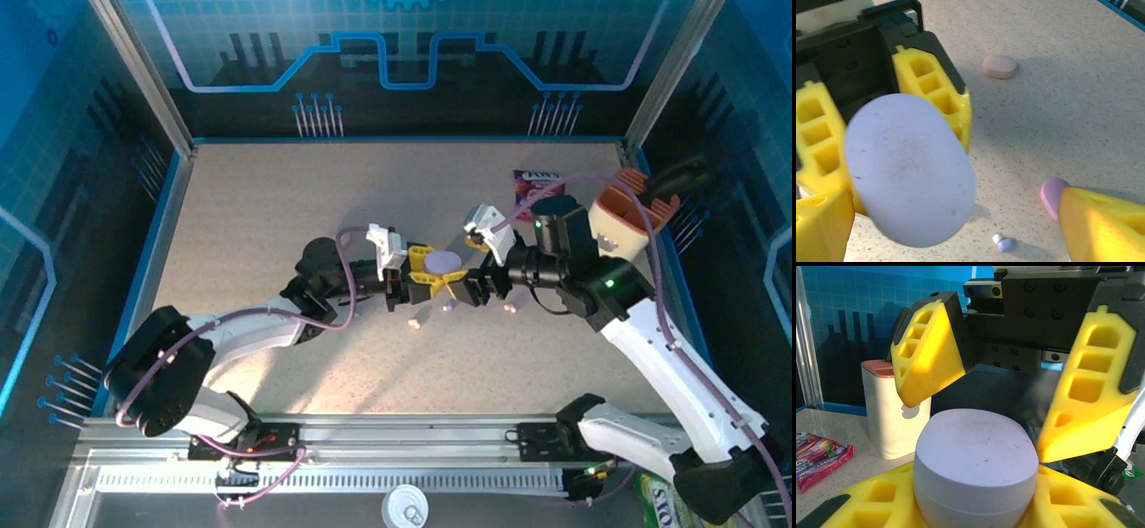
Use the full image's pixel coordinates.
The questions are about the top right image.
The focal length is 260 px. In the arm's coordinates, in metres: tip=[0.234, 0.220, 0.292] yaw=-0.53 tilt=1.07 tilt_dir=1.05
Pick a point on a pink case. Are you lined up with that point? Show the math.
Pink case: at (1000, 66)
Where the gripper would land, going straight down: (955, 201)
Error right in the picture: about 0.077 m
Error up in the picture: about 0.301 m
Picture right, in the arm's axes = (cos(yaw), sin(yaw)) = (cos(-0.53), sin(-0.53)) = (0.863, -0.506)
Picture up, in the arm's axes = (-sin(yaw), cos(yaw)) = (0.506, 0.863)
Move = error right * picture right + error up * picture up = 0.077 * (0.863, -0.506) + 0.301 * (0.506, 0.863) = (0.219, 0.221) m
Target = tip + move = (0.234, 0.220) + (0.219, 0.221) = (0.453, 0.441) m
Distance to move = sqrt(0.219^2 + 0.221^2) = 0.311 m
Lined up (within 0.02 m)? 0.311 >= 0.02, so no
